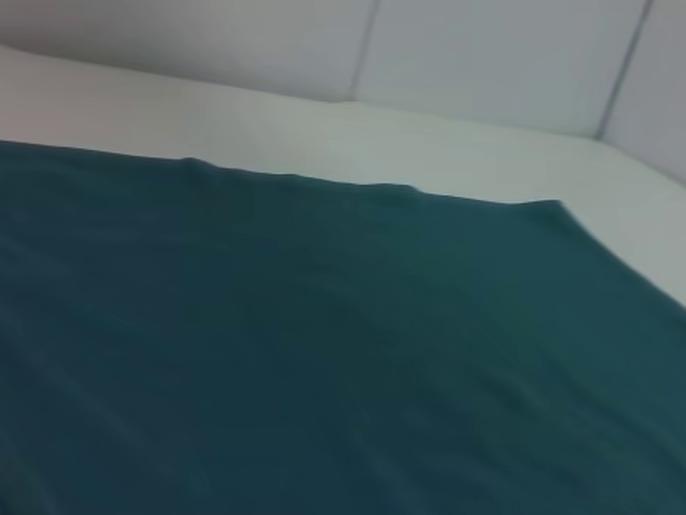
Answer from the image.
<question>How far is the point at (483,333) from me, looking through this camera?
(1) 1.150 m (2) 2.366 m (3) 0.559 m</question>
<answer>3</answer>
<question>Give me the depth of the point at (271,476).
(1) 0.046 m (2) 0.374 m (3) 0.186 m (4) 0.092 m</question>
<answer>2</answer>
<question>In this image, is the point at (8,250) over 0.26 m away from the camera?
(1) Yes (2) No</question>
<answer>1</answer>
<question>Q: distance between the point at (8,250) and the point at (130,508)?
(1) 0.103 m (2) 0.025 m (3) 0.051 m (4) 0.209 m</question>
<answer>4</answer>
